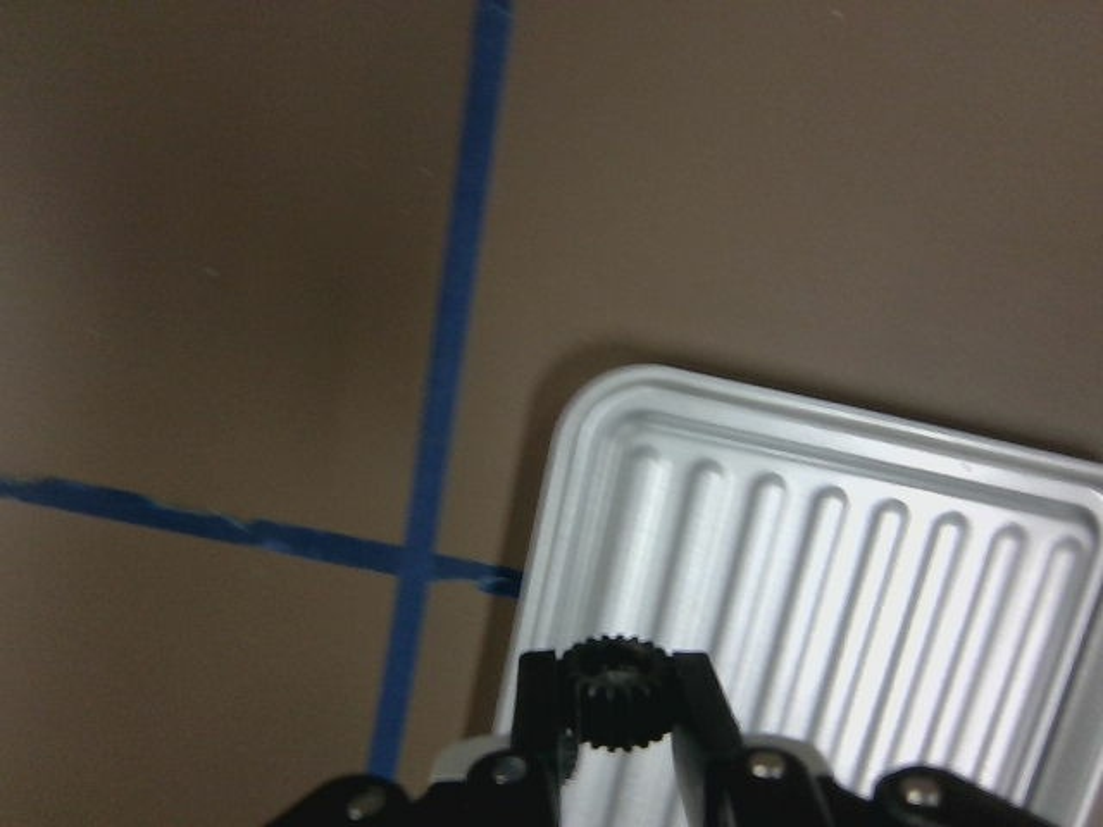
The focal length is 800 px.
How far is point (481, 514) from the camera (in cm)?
25.0
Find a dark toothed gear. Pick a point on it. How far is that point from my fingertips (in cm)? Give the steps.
Where the fingertips would meet: pixel (613, 702), depth ≈ 16.0 cm
Dark toothed gear: pixel (617, 676), depth ≈ 14.6 cm
Forward = object depth - fingertip depth = 14.6 - 16.0 = -1.4 cm
Right of the fingertips ≈ 0.0 cm
Down from the fingertips ≈ -1.0 cm
Straight-line distance = sqrt(forward^2 + right^2 + down^2) = sqrt((-1.4)^2 + 0.0^2 + (-1.0)^2) = 1.7 cm
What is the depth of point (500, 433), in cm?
24.5
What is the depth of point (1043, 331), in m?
0.245
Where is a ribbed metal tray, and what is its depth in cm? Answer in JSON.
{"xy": [883, 578], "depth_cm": 25.8}
